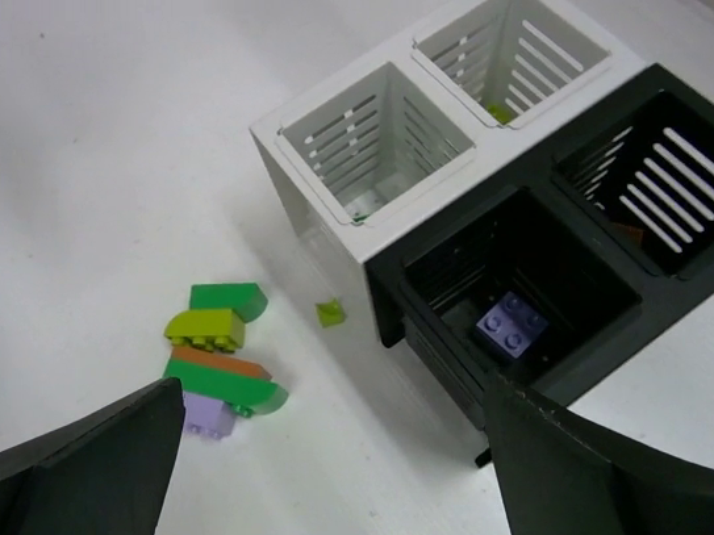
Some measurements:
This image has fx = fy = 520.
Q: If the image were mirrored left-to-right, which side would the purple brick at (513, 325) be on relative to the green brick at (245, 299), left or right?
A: left
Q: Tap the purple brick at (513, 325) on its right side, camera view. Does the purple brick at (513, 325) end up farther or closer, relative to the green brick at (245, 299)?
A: closer
